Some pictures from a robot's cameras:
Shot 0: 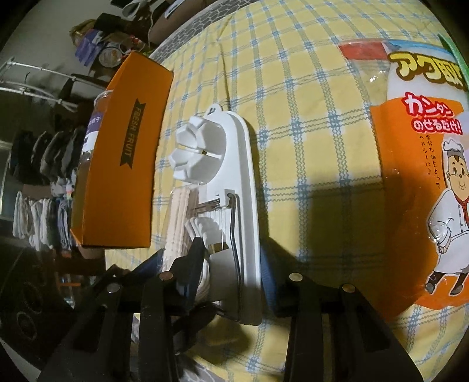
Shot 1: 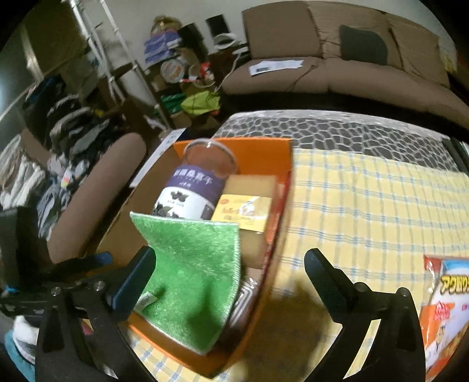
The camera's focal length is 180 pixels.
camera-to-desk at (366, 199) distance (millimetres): 238
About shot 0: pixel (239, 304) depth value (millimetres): 106
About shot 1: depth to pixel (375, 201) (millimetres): 230
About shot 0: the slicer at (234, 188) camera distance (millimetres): 124
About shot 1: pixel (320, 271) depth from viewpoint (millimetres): 82
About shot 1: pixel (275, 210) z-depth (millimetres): 234
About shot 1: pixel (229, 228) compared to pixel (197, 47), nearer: pixel (229, 228)
